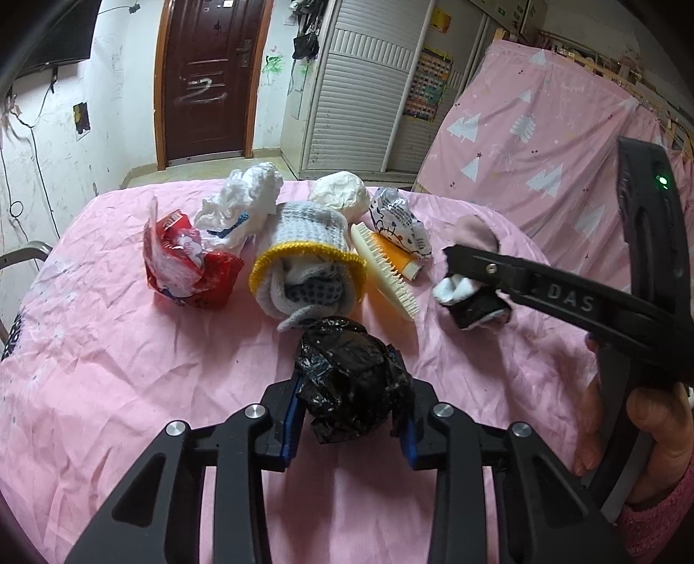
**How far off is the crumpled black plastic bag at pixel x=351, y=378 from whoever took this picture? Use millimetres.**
~85mm

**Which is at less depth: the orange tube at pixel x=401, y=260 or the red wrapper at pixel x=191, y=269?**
the red wrapper

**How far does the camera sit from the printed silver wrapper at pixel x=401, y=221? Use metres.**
~0.187m

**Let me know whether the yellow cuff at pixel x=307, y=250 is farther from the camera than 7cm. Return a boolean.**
true

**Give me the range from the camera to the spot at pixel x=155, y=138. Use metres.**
~1.493m

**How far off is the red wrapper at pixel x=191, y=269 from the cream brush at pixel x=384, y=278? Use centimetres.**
~9.6cm

